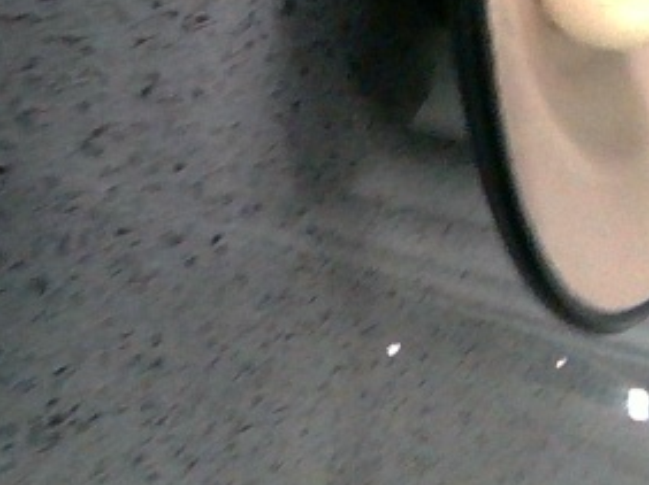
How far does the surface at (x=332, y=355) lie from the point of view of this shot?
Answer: Somewhere near 0.194m.
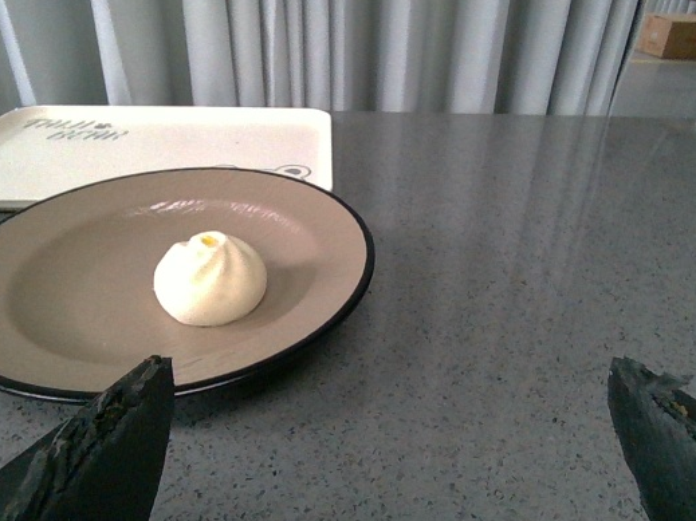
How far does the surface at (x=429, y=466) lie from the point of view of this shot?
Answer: Somewhere near 0.234m.
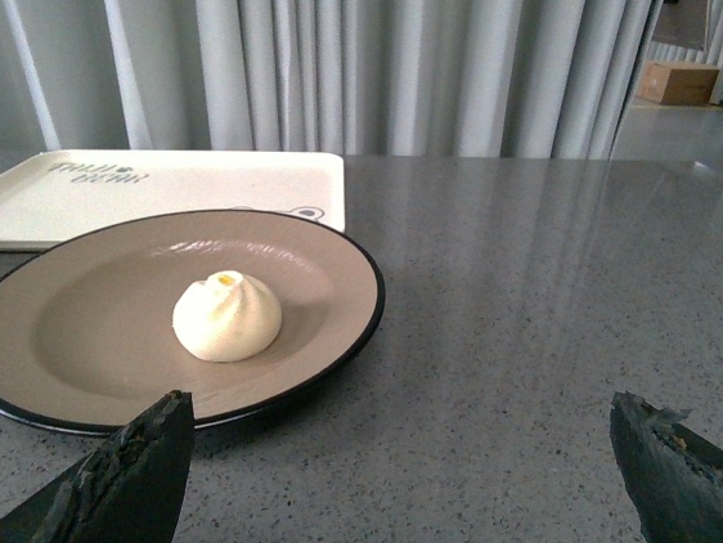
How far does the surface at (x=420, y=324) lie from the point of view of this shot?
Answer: Somewhere near 0.355m.
